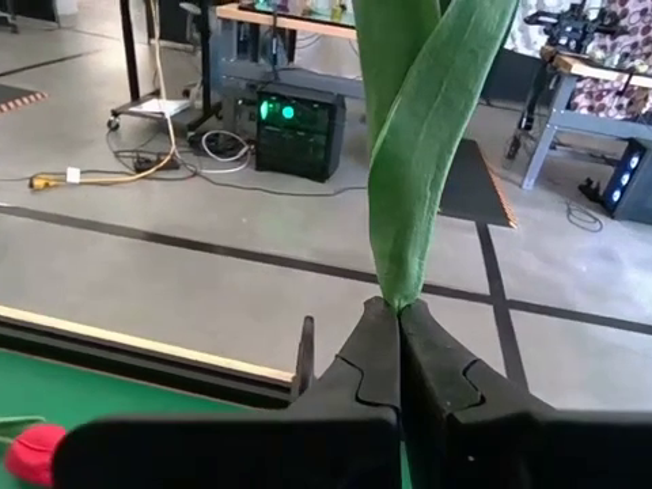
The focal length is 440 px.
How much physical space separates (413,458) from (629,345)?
2141 mm

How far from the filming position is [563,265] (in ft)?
7.315

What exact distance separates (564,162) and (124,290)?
345.0 centimetres

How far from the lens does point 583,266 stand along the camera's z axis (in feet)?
7.395

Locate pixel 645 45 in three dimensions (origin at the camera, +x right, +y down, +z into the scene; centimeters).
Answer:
(213.5, -133.0, 278.6)

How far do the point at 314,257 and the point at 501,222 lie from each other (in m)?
1.212

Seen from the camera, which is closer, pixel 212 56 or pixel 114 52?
pixel 212 56

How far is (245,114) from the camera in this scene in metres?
2.983

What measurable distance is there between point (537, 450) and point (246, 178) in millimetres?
2749

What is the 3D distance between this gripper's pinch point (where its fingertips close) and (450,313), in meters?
1.802

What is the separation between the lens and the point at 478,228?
246.3 cm

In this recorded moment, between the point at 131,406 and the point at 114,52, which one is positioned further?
the point at 114,52

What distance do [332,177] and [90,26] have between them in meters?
4.387

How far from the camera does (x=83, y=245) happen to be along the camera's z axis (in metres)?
2.002

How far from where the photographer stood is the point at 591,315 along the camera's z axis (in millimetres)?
1902

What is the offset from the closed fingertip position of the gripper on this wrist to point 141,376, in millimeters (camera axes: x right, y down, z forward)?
(-178, 97, 285)

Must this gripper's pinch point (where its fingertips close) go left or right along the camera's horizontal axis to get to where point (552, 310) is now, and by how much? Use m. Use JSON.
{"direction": "right", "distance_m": 1.001}

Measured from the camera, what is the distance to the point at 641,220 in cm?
277.3

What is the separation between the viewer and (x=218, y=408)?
377mm

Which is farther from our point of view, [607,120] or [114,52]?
[114,52]

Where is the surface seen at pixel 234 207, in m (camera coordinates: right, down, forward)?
(-0.489, -0.201, 2.411)

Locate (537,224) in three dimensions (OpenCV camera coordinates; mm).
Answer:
(1290, -120, 2602)

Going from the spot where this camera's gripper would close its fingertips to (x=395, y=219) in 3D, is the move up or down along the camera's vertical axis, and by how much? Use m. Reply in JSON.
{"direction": "up", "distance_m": 0.026}

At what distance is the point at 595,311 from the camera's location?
76.18 inches

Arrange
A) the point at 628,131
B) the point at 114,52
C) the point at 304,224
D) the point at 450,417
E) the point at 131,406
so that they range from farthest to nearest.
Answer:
the point at 114,52, the point at 628,131, the point at 304,224, the point at 131,406, the point at 450,417

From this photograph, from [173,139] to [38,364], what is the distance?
8.752 feet

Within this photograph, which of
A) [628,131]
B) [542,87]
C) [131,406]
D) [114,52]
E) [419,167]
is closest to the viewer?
[419,167]
